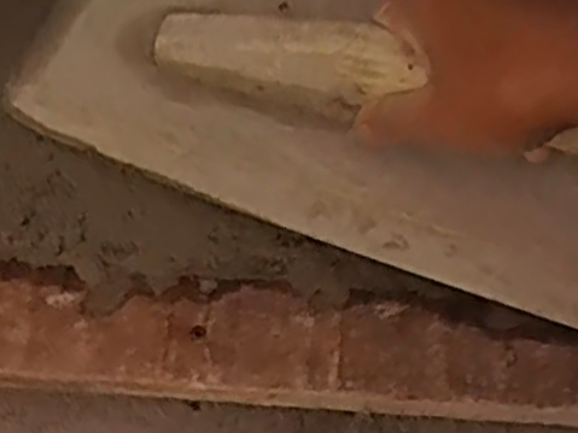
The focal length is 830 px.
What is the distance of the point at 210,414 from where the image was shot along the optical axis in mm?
425

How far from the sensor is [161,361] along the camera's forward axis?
1.296ft

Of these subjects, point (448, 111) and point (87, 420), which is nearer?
point (448, 111)

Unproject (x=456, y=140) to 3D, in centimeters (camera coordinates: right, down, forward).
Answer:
(7.3, -3.3, 36.1)

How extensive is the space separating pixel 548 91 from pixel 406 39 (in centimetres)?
7.5

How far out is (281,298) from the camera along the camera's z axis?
40.2 centimetres

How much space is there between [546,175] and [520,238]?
3.7 cm

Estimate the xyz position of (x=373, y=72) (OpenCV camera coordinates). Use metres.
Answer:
(0.038, -0.064, 0.378)

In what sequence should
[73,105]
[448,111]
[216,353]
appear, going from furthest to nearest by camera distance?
1. [73,105]
2. [216,353]
3. [448,111]

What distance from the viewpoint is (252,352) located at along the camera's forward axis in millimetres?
396

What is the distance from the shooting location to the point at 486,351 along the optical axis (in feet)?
1.296

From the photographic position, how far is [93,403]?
426 mm

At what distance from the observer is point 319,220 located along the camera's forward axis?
401mm

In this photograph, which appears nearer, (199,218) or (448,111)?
(448,111)

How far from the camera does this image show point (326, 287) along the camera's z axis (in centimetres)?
40.8

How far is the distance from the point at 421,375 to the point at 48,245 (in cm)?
19.0

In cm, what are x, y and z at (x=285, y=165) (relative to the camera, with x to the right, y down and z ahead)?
(-0.1, -2.4, 41.1)

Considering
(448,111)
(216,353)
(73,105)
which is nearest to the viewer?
(448,111)

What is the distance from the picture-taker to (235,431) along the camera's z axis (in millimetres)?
421

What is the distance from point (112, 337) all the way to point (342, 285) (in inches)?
4.36

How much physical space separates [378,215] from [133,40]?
0.162m

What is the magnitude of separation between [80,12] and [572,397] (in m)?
0.324

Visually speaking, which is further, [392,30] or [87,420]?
[87,420]
